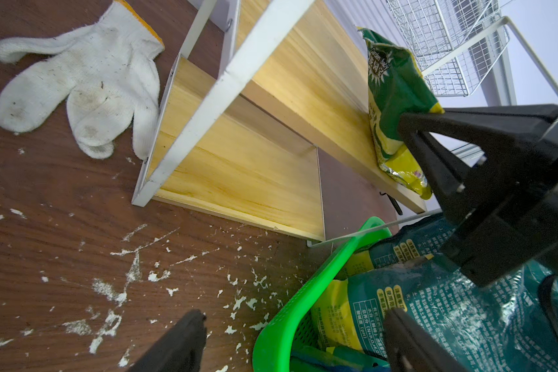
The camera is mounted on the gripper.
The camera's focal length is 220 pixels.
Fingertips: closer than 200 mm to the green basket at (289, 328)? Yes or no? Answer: yes
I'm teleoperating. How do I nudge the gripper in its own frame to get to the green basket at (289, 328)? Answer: 2 mm left, then 117 mm down, then 75 mm forward
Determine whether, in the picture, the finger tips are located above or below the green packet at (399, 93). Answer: below
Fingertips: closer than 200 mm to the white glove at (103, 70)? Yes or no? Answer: no
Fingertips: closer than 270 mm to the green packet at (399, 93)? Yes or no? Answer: yes
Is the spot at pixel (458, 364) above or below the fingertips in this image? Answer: below
